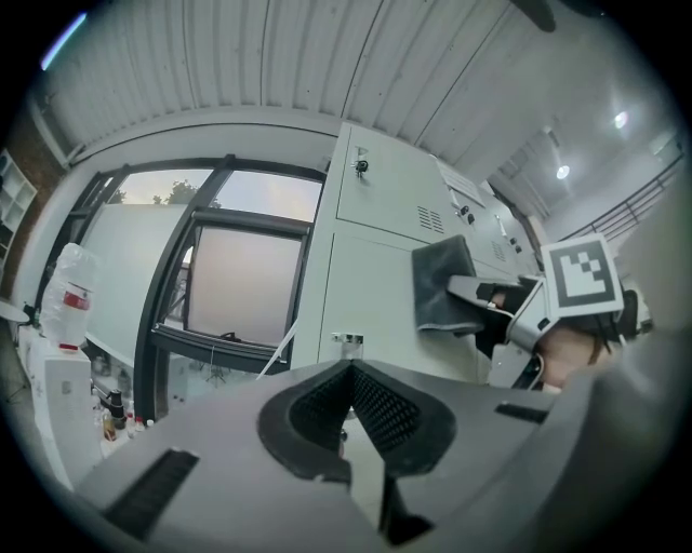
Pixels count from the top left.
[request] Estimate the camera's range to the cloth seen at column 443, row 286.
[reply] Approximately 21.1 centimetres.
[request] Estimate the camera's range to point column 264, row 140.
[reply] Approximately 107.5 centimetres.
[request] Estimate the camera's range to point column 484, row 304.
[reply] Approximately 14.2 centimetres.
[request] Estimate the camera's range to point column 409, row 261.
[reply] Approximately 27.1 centimetres.
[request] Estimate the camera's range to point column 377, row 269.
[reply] Approximately 24.8 centimetres.
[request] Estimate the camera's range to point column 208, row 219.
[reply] Approximately 89.2 centimetres.
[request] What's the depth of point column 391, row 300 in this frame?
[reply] Approximately 23.6 centimetres.
